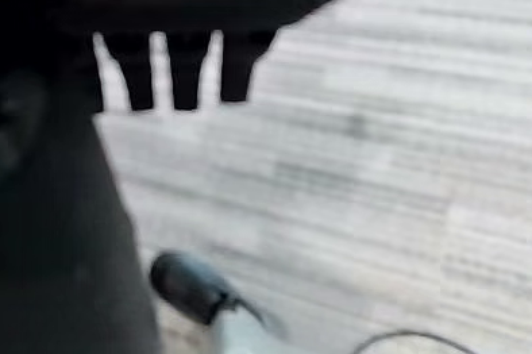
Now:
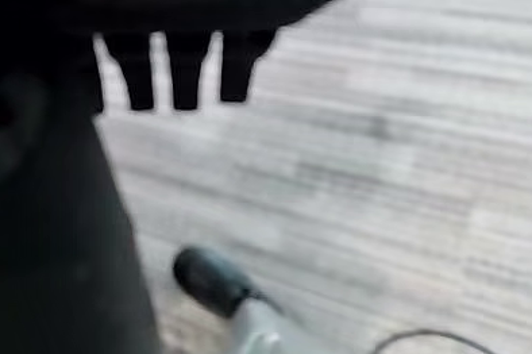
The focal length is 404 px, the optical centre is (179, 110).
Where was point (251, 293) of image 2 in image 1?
[230, 298]
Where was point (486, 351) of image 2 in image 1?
[466, 351]
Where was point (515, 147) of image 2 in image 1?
[490, 145]
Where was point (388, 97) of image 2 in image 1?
[365, 96]
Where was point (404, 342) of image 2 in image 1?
[384, 343]
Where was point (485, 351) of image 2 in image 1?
[464, 351]
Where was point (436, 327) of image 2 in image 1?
[416, 327]
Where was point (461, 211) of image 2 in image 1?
[438, 209]
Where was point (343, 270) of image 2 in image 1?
[323, 272]
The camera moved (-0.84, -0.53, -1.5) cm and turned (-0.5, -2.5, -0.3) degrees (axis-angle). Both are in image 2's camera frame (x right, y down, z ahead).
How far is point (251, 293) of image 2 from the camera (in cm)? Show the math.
Same point in image 1: (230, 298)
Lens distortion: small
With the camera's turn undone = (230, 298) rotated by (0.5, 2.5, 0.3) degrees = (247, 295)
Shift in x = 247 - 251 = -4 px, too small to triangulate
Depth by eye ~ 49.6 cm
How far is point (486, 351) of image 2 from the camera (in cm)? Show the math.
Same point in image 1: (466, 351)
Lens distortion: small
With the camera's turn undone = (466, 351) rotated by (0.5, 2.5, 0.3) degrees = (490, 356)
Shift in y = 356 - 351 = 5 px, too small to triangulate
Depth by eye ~ 44.5 cm
